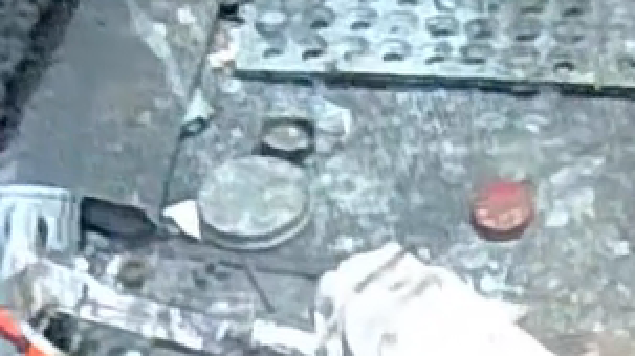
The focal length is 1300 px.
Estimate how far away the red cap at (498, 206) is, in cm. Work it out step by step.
Edge pixels: (470, 209), (535, 209)
True size ~ 4.8 cm
Size in pixels = 535 - 470 = 65 px
Distance from the camera = focal length * true size / size in pixels = 1300 * 4.8 / 65 = 96.0 cm
